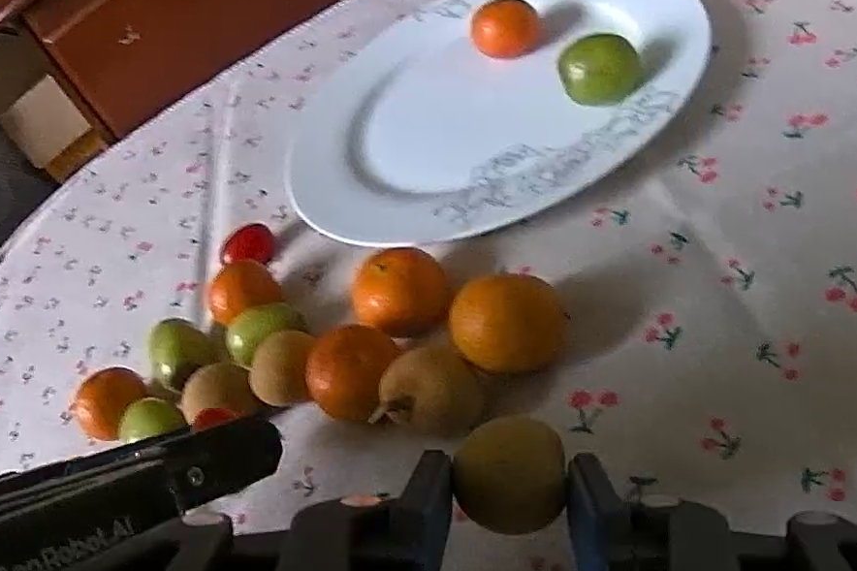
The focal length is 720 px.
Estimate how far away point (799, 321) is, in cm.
19.2
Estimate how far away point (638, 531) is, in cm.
10.0
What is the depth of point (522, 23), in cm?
32.2
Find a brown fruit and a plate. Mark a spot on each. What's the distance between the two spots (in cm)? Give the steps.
Brown fruit: at (509, 475), depth ≈ 13.4 cm
Plate: at (418, 191), depth ≈ 29.3 cm
Offset in the image plane ≈ 8.6 cm
Depth offset = 29.3 - 13.4 = 15.9 cm
Distance = √(offset in the image plane² + depth offset²) = √(8.6² + 15.9²) = 18.1 cm
